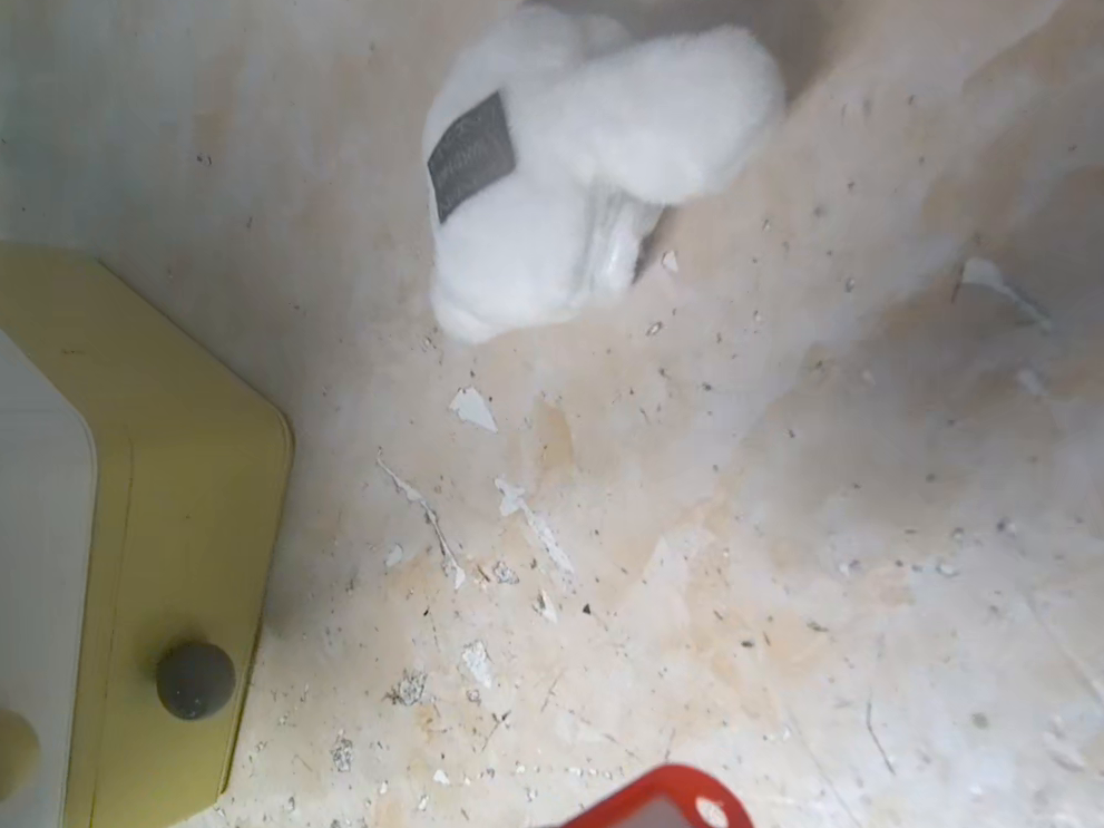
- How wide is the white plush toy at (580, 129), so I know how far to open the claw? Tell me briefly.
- Around 77 mm, I'd say.
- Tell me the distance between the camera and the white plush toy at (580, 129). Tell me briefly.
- I'd say 160 mm.
